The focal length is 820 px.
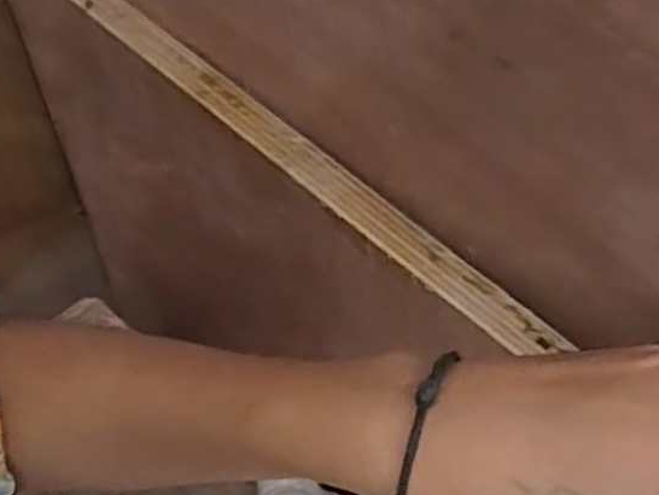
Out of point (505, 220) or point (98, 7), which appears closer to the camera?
point (505, 220)

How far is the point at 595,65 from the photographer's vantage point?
0.792ft

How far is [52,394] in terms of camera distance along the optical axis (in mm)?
304

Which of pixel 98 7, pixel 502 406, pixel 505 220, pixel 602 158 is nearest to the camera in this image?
pixel 502 406

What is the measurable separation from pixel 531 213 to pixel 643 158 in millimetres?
54

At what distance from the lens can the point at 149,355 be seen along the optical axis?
308mm

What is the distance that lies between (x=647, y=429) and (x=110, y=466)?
7.72 inches

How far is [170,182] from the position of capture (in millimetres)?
485

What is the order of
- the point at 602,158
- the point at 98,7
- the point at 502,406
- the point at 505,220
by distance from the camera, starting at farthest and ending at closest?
1. the point at 98,7
2. the point at 505,220
3. the point at 602,158
4. the point at 502,406

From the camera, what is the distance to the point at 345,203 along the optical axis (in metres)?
0.347

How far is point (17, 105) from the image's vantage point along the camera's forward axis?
579 mm

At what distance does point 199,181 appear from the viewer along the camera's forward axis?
45.0cm

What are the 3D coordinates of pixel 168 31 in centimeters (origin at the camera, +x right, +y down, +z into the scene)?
(-7.4, -10.0, 42.8)

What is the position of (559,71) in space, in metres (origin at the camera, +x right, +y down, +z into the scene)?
(0.071, -0.053, 0.254)

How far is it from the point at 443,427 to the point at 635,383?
0.055 meters

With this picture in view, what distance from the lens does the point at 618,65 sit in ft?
0.772

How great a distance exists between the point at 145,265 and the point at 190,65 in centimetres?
19.9

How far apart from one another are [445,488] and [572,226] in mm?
111

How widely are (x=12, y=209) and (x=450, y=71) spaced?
424 mm

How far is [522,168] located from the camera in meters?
0.284

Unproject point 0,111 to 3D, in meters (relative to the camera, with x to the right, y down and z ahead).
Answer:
(-0.203, -0.081, 0.575)

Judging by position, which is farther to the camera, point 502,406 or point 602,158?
point 602,158

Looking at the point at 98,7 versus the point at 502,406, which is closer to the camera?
the point at 502,406
